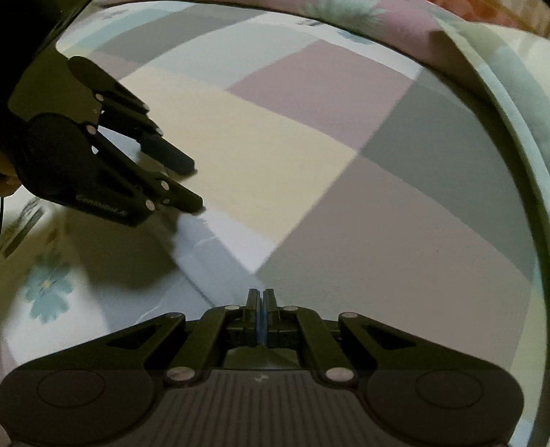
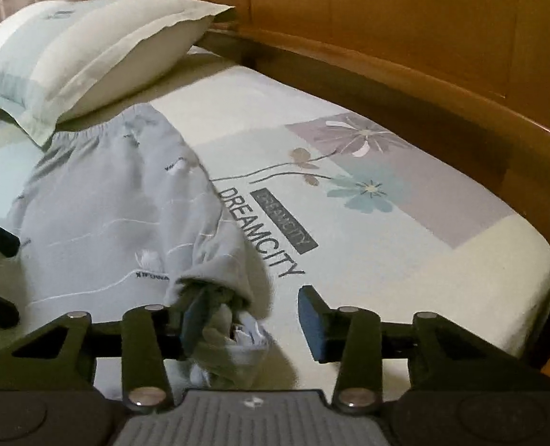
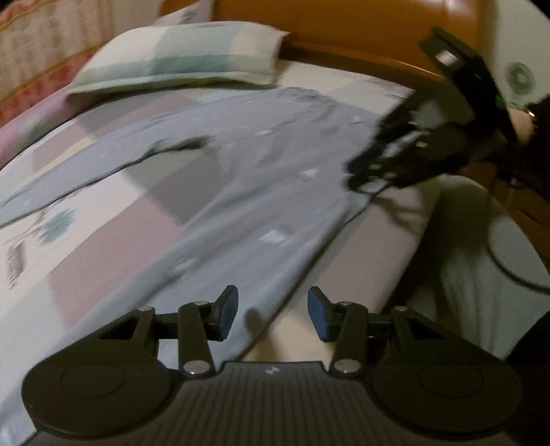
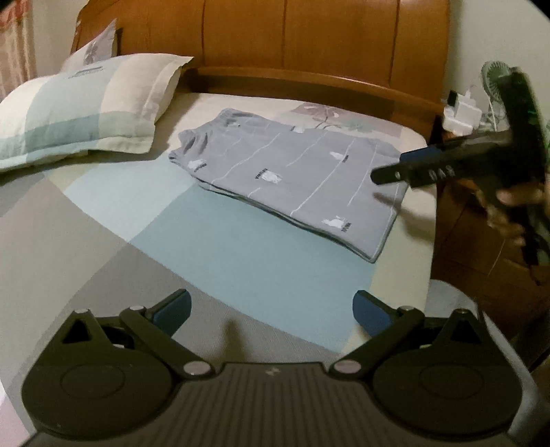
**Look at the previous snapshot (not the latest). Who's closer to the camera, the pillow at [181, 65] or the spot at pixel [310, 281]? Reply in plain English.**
The spot at pixel [310, 281] is nearer the lens.

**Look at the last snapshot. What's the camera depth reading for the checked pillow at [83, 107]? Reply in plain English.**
33.8 cm from the camera.

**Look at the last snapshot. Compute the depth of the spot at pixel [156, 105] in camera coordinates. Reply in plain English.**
Its depth is about 37.4 cm.

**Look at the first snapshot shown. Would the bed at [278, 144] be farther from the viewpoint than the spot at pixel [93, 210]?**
Yes

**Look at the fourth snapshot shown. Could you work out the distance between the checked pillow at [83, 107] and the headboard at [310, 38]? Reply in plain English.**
Estimated: 50.8 cm.

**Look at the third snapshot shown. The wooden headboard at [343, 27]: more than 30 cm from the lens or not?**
Yes

